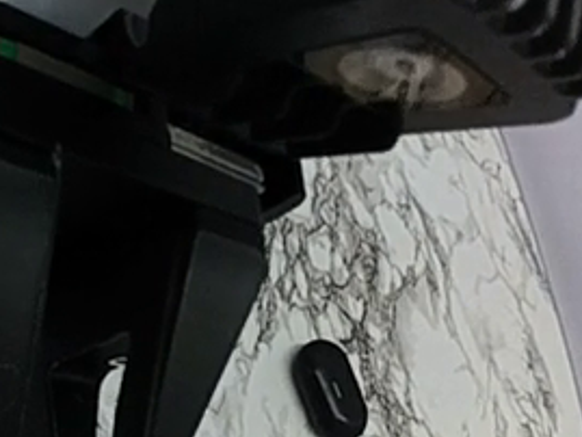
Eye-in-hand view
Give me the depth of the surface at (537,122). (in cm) 8.7
